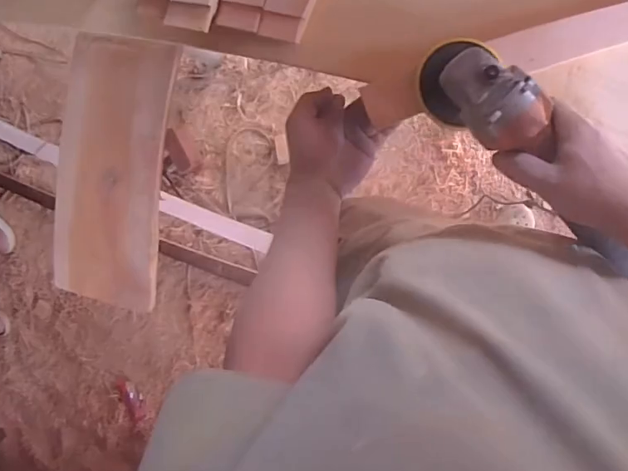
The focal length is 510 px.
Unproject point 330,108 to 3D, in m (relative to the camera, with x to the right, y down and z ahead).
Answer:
(0.016, -0.140, 0.559)

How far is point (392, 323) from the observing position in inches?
12.66

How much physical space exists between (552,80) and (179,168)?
1041 millimetres

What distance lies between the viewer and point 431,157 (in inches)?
50.72

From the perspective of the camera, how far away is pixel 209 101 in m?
1.317

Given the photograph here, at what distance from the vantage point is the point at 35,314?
1444 millimetres

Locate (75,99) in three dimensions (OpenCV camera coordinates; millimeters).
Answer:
(-307, -163, 573)

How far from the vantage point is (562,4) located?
467 mm

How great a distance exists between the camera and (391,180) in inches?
52.83

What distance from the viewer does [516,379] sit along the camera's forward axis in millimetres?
249

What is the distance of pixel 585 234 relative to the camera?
44.3 centimetres

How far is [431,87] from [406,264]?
0.191m

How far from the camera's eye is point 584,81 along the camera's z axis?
0.490 metres

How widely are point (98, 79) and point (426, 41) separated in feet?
1.283

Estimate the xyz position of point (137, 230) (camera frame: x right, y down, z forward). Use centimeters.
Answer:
(-21.5, -0.5, 59.0)
